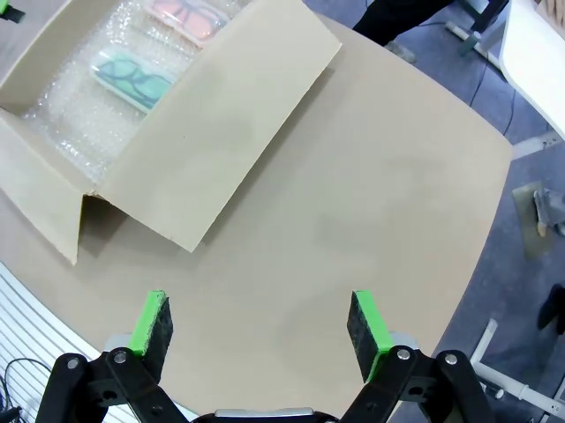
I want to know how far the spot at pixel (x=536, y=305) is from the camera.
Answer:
54.8 inches.
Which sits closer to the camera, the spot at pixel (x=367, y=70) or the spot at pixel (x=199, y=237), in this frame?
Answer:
The spot at pixel (x=199, y=237).
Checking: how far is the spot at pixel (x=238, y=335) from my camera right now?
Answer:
15.1 inches.
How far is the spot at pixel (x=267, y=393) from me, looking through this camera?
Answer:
14.9 inches.
